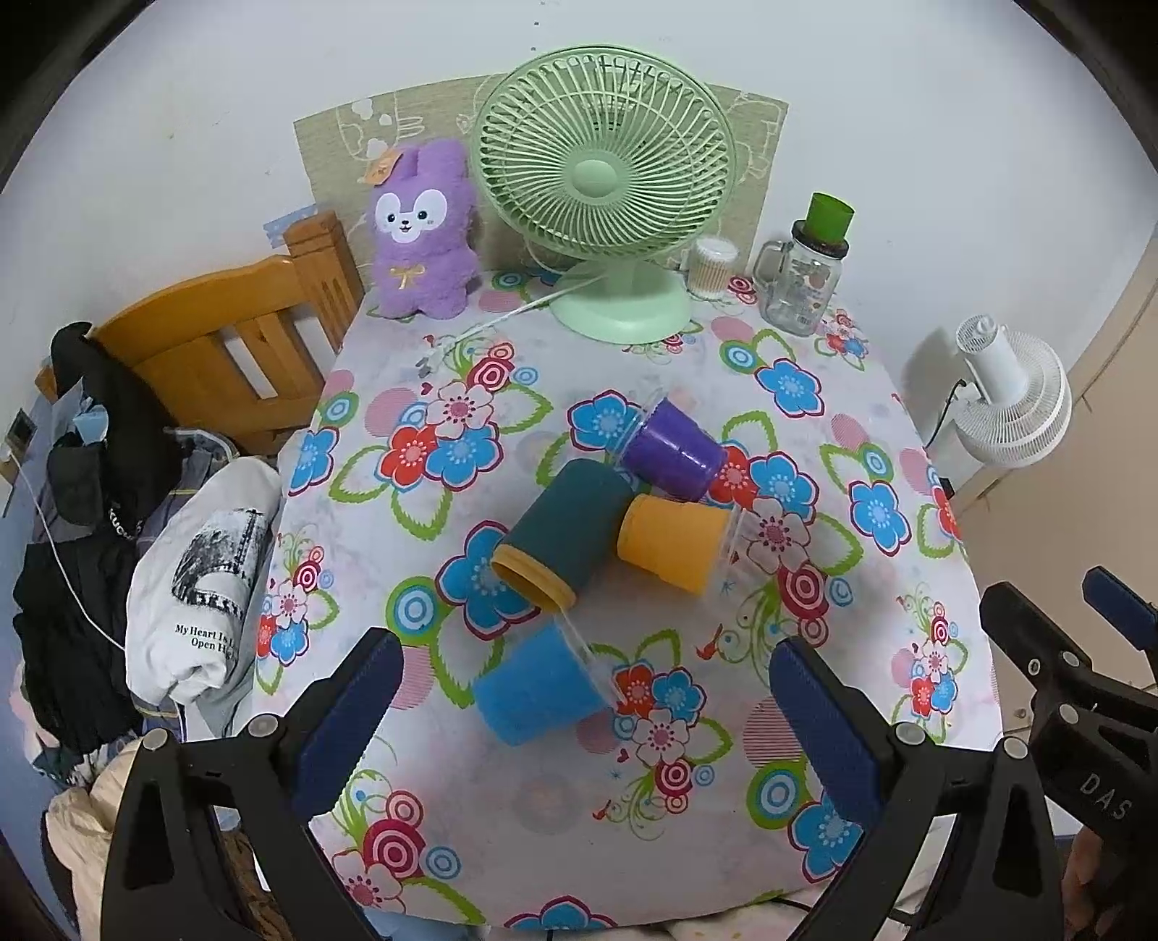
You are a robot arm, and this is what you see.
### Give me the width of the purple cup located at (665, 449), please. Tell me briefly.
About 7.4 cm, judging by the image.

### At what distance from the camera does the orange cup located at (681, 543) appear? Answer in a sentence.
That's 29.7 cm.

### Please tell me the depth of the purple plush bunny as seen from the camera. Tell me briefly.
Roughly 42.9 cm from the viewpoint.

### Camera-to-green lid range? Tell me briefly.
Approximately 36.2 cm.

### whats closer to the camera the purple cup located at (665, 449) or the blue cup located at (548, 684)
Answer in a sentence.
The blue cup is closest.

